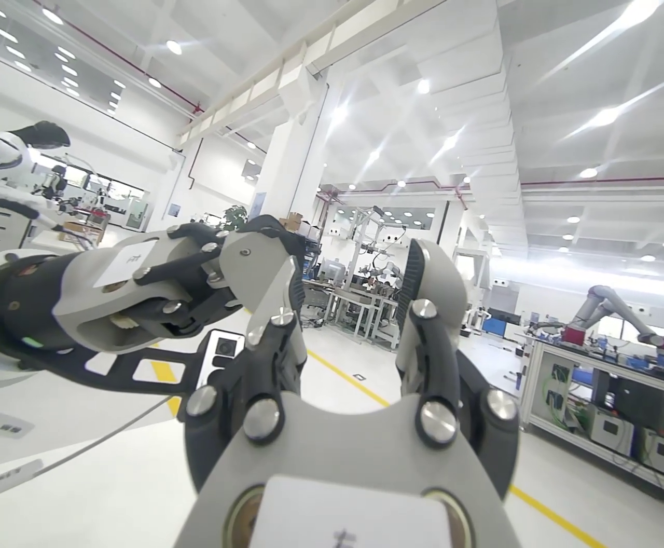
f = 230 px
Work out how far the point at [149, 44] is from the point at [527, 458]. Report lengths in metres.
8.72
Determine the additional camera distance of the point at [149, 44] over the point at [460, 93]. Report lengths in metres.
0.88
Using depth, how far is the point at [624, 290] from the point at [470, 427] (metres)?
7.92
